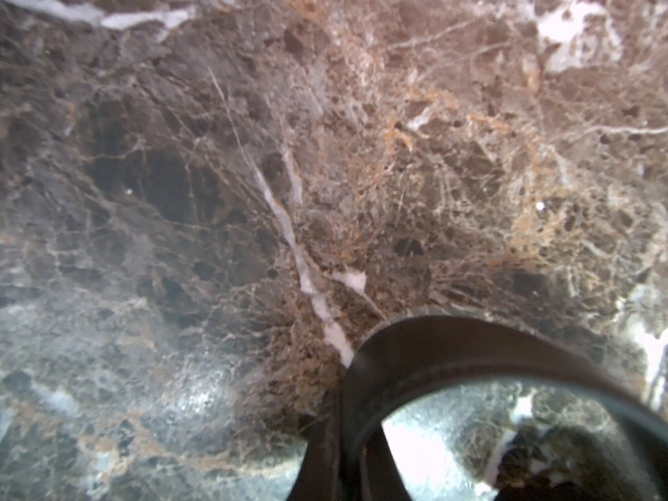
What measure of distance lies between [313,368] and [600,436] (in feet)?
0.36

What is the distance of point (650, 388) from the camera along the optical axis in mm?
103

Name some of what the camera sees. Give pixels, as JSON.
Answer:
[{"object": "loose belt", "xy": [450, 342]}]

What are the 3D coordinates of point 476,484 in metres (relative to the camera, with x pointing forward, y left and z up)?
(0.102, -0.052, -0.080)

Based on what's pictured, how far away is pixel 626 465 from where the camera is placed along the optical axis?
0.10 m

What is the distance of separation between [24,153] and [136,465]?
0.10 meters

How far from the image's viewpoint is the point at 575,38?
0.09m

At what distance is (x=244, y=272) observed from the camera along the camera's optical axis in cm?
9.1

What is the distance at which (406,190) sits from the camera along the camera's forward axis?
9.2 centimetres

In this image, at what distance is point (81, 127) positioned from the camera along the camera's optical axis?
8.5cm

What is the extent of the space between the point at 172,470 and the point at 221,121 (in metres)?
0.10

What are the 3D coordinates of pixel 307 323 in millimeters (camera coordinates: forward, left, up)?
(94, 9, -22)

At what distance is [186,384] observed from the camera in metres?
0.09

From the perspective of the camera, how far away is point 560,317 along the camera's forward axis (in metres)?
0.10

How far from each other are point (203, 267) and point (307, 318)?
0.04 meters
